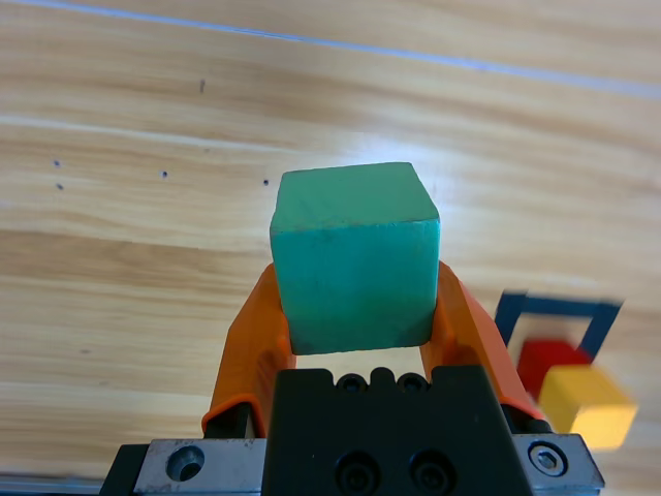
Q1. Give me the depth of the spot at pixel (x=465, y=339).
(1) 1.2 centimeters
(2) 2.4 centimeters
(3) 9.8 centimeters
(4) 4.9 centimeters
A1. 3

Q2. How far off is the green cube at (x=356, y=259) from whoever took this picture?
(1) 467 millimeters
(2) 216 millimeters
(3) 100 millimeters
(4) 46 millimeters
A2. 3

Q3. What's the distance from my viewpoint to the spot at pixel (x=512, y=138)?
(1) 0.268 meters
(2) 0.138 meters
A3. 1

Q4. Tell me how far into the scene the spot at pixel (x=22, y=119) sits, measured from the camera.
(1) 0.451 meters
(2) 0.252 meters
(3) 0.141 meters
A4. 2

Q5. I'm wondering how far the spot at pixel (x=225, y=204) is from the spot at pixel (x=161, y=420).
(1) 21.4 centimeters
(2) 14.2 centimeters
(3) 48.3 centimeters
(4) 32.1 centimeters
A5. 1

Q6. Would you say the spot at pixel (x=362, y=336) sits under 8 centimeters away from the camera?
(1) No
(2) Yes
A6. 1

